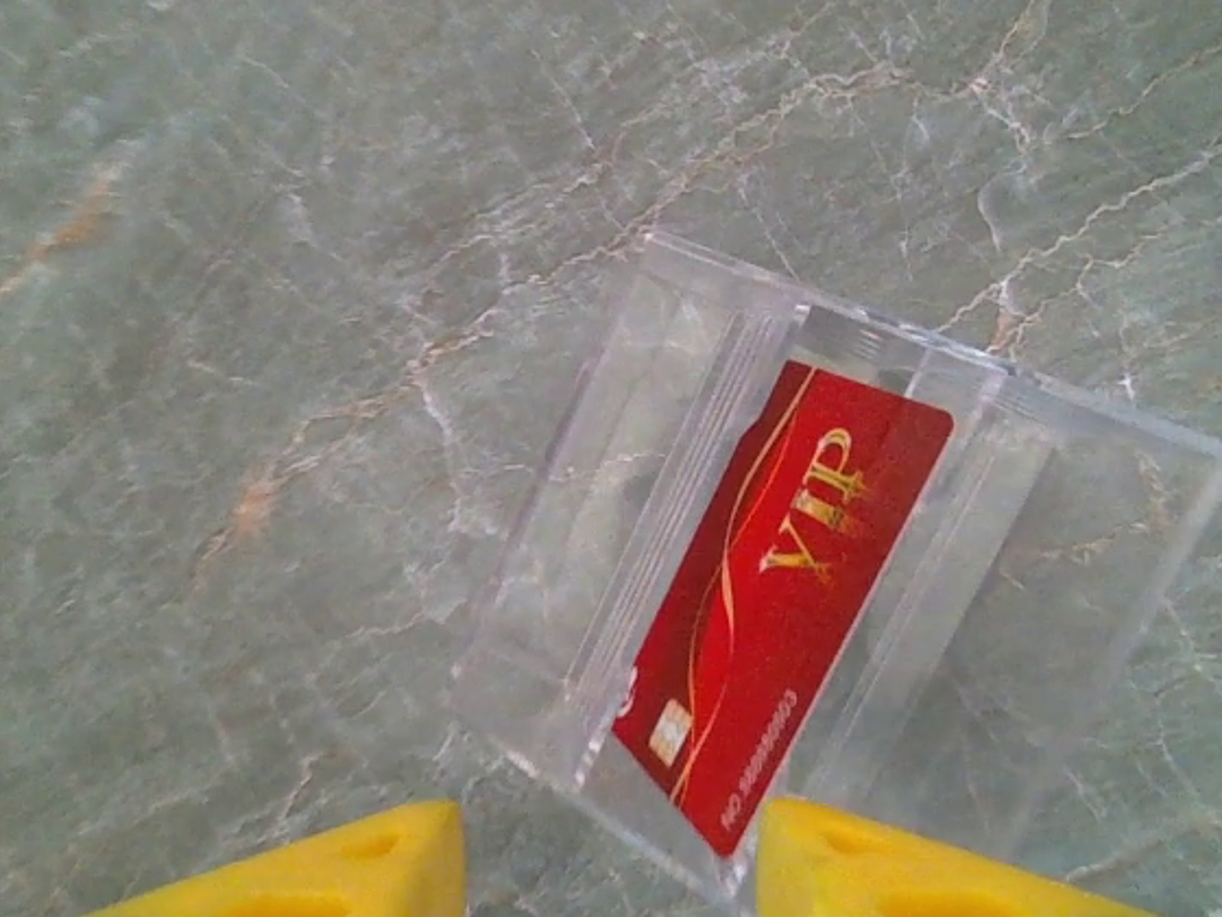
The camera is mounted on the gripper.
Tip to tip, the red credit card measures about 84 mm.
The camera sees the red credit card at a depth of 153 mm.
